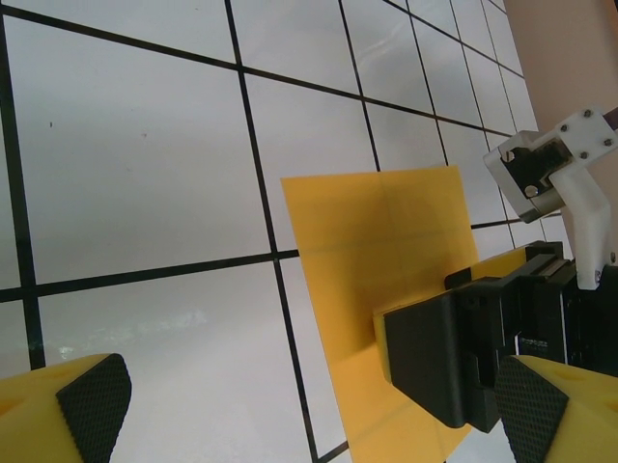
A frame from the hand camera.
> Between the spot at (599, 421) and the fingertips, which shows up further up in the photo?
The fingertips are further up in the photo.
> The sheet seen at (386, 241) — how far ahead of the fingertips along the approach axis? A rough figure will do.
15 cm along the approach axis.
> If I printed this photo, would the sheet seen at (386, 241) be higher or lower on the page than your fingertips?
In the photo, the sheet seen at (386, 241) appears higher than the fingertips.
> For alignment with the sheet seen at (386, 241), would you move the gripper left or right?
Should be right.
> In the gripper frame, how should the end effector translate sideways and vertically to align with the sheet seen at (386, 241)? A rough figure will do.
Move 5 cm to the right and 4 cm down.
